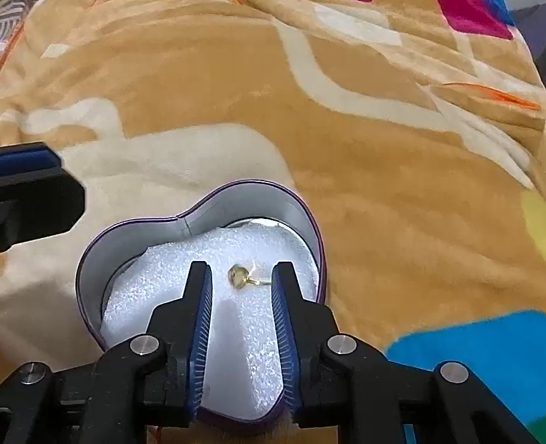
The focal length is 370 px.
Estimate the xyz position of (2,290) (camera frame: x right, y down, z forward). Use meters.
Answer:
(-0.143, 0.041, 0.157)

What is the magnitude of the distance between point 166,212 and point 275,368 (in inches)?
4.14

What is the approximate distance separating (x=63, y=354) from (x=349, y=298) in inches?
5.12

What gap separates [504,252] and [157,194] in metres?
0.190

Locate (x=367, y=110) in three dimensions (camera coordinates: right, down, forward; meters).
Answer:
(0.060, -0.068, 0.217)

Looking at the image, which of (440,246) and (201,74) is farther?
(201,74)

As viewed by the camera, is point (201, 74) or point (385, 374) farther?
point (201, 74)

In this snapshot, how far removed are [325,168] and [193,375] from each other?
147 mm

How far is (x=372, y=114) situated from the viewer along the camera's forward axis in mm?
215

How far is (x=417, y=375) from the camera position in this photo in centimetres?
7.7

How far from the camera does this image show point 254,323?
0.453ft

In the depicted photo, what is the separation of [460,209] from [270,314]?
0.119m

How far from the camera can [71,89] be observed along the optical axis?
9.12 inches

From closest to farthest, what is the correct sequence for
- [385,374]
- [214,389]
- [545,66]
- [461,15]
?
[385,374] → [214,389] → [461,15] → [545,66]

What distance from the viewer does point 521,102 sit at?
29.8 cm

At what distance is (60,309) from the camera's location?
15.6 centimetres

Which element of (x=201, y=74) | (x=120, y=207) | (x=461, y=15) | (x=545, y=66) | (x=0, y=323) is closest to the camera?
(x=0, y=323)

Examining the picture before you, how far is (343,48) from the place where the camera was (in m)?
0.252

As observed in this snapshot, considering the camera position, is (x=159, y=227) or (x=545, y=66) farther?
(x=545, y=66)

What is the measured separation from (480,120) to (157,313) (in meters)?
0.295

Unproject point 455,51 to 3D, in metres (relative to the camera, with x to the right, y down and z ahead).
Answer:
(0.235, -0.204, 0.390)

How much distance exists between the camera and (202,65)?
222mm

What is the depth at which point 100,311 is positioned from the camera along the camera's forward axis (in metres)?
0.136
